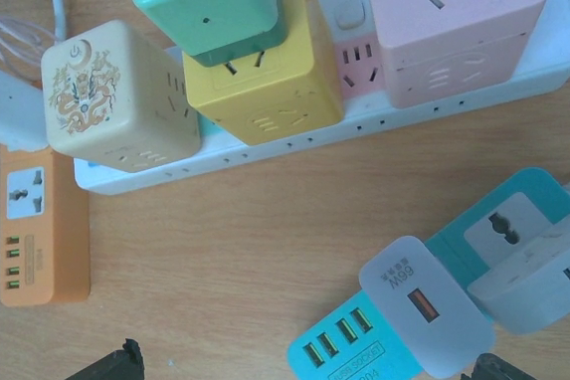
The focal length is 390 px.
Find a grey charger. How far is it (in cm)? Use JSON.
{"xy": [425, 308], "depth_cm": 14.2}
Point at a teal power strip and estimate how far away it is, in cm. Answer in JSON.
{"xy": [355, 363], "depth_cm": 19.6}
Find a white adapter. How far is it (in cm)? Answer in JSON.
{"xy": [554, 274], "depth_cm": 12.5}
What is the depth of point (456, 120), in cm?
22.1
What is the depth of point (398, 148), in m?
0.229
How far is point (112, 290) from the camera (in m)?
0.279
